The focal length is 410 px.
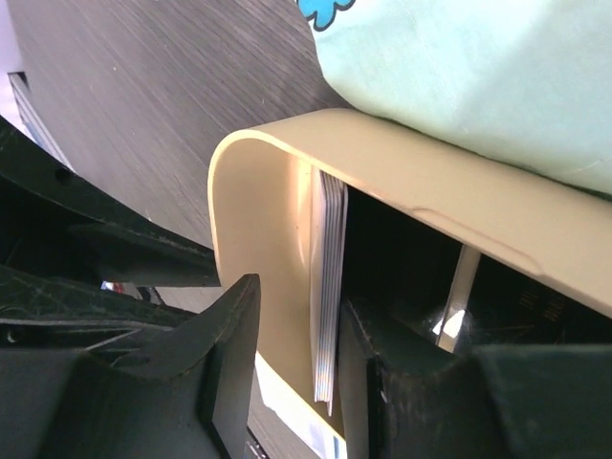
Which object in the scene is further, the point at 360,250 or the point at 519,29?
the point at 360,250

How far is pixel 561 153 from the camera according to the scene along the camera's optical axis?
3.62 inches

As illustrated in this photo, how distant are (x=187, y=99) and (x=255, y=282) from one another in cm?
13.4

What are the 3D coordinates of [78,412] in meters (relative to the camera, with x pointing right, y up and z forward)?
(-0.018, -0.015, 0.033)

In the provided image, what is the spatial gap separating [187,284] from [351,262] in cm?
8.4

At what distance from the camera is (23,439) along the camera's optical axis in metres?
0.029

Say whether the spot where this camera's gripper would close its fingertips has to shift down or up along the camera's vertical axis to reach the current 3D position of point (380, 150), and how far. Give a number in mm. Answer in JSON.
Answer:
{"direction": "up", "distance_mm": 40}

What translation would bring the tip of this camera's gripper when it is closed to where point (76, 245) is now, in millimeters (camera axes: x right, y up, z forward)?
(-90, 13, 20)

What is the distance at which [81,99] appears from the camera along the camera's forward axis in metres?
0.374

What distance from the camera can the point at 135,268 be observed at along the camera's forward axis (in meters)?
0.179

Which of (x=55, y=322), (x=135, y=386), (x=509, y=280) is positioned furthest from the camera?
(x=55, y=322)

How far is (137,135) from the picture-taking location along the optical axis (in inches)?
11.81

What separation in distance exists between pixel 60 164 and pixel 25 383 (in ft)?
0.489

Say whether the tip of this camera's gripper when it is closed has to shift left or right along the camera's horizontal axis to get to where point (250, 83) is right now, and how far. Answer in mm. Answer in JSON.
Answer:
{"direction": "left", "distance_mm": 20}

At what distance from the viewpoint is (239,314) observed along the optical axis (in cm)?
10.4

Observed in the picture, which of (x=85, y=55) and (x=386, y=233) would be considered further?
(x=85, y=55)

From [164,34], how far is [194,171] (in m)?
0.076

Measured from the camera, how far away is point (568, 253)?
0.074 meters

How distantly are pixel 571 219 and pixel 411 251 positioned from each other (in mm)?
55

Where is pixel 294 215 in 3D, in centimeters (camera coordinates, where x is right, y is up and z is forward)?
(-0.5, 0.6, 17.2)

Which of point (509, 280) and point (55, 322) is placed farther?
point (55, 322)

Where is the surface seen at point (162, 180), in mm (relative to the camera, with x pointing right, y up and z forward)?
(-103, 35, 297)

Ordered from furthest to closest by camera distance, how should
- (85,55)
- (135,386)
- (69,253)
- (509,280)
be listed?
(85,55)
(69,253)
(509,280)
(135,386)

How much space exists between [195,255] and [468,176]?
0.113m

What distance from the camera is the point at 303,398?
0.156 m

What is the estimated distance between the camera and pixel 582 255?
0.243 ft

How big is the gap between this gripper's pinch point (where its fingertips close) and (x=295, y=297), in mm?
33
